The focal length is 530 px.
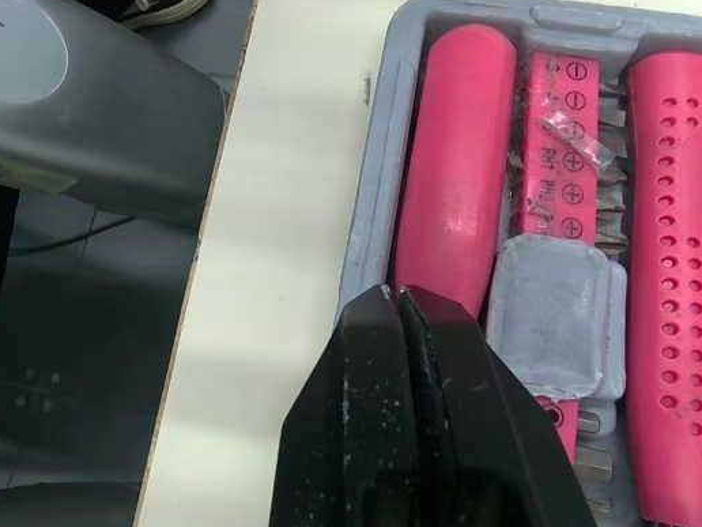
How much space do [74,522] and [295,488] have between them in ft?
0.788

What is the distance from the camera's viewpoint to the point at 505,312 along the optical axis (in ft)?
0.354

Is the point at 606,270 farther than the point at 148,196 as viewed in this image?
No

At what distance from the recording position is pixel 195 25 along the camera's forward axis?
1033mm

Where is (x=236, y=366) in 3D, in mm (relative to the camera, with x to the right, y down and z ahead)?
(-28, 25, 127)

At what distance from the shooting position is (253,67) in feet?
0.480

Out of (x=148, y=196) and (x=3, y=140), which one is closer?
(x=3, y=140)

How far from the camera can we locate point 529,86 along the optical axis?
0.122m

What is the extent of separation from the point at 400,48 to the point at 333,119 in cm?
2.7

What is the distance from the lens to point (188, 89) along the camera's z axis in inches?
11.67

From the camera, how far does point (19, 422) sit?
834mm

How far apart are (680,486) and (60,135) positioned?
260mm

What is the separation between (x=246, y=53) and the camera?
0.148m

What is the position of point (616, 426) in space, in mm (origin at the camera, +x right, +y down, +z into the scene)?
(56, 34, 110)

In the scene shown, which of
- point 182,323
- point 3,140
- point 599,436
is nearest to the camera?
point 599,436

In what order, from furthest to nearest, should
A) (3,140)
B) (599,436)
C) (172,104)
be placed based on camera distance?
1. (172,104)
2. (3,140)
3. (599,436)

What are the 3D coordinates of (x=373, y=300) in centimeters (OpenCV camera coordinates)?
(0.4, 0.7, 9.4)

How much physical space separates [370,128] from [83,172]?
0.193 m

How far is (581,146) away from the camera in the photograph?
11.7cm

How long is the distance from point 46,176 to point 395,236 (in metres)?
0.206

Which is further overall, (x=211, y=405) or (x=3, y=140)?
(x=3, y=140)

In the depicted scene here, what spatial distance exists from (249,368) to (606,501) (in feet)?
0.266

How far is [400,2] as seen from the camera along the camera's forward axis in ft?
0.486
